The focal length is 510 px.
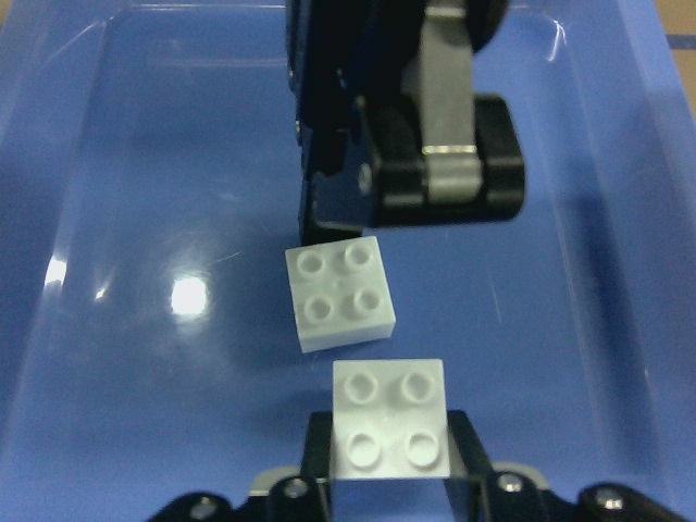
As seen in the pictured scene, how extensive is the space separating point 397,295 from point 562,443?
7.4cm

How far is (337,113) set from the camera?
0.381ft

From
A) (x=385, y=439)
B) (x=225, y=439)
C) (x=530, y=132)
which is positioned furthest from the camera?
(x=530, y=132)

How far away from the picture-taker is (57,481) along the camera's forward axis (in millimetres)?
161

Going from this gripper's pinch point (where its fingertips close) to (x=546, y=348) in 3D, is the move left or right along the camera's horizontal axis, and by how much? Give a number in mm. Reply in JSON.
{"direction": "right", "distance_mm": 58}

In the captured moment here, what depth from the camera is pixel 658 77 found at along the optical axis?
0.194 meters

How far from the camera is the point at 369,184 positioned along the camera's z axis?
78mm

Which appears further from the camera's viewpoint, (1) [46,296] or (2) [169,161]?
(2) [169,161]

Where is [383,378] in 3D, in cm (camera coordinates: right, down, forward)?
(0.9, 3.3, 14.1)

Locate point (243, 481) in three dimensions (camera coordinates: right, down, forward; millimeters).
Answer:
(-34, 70, 161)

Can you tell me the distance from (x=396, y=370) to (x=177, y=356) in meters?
0.081

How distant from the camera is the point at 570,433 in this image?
169mm

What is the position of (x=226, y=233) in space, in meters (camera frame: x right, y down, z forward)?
(-0.048, -0.011, 0.196)

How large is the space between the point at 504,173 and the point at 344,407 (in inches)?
3.35

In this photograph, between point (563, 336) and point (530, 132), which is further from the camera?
point (530, 132)

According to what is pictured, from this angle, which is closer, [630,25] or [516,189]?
[516,189]

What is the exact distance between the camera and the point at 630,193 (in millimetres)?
194

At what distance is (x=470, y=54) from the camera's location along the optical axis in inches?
3.24

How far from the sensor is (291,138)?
0.214 metres

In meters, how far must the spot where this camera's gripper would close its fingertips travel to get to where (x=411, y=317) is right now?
0.045

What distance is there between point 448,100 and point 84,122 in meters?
0.190

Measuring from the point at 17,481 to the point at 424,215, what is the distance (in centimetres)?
16.3

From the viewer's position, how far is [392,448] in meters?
0.135

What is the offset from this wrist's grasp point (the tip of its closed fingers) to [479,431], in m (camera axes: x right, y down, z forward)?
(0.031, -0.001, 0.009)

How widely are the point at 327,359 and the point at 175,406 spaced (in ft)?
0.175

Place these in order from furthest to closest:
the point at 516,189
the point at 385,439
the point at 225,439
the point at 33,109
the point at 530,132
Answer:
the point at 530,132 → the point at 33,109 → the point at 225,439 → the point at 385,439 → the point at 516,189

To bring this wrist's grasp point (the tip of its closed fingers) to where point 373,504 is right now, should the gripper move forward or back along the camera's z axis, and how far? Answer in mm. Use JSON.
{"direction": "back", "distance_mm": 53}
